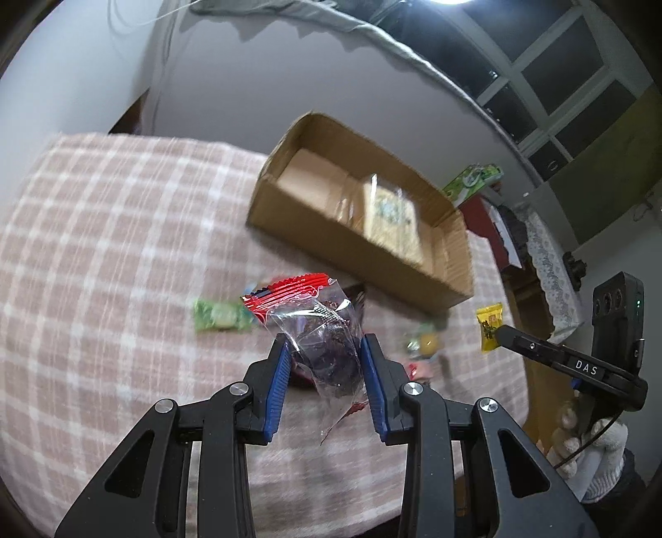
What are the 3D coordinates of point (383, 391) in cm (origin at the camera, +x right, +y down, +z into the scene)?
(2.0, 4.0, 8.0)

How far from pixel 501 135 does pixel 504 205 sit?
0.485 m

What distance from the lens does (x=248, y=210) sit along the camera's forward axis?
8.89 inches

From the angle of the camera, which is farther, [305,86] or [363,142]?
[305,86]

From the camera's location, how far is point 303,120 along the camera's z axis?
264 mm

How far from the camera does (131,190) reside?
0.188m

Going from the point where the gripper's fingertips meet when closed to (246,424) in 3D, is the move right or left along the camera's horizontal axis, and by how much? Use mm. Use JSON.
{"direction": "left", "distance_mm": 24}

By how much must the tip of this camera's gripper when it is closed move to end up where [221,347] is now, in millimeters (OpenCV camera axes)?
(-80, 21, 48)

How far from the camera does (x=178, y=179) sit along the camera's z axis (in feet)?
0.717

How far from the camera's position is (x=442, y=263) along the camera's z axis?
13.07 inches

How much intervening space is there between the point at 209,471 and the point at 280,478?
0.152 metres

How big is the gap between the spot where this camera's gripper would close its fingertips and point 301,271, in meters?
0.122

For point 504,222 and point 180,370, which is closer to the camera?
point 180,370

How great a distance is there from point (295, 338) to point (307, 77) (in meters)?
0.678

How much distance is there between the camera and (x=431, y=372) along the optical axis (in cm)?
25.9

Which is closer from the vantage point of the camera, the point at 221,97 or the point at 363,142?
the point at 363,142

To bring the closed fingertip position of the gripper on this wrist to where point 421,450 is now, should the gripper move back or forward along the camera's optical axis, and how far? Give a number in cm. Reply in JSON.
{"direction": "back", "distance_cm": 8.0}

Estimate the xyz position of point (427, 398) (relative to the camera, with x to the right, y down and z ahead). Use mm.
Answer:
(33, 40, 71)

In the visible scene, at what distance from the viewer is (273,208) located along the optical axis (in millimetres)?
209

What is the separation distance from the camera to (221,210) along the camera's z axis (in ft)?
0.756

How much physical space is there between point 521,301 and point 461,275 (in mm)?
1449

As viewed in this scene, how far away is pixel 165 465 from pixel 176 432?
0.054 feet

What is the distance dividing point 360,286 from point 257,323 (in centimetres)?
9.5

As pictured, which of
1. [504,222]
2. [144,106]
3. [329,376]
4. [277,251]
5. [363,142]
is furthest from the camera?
[504,222]

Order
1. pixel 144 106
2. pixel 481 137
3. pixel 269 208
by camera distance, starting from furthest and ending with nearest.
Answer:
1. pixel 481 137
2. pixel 144 106
3. pixel 269 208

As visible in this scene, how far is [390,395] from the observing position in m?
0.077

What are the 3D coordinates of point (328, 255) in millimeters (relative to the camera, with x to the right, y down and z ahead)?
(2, -19, 246)
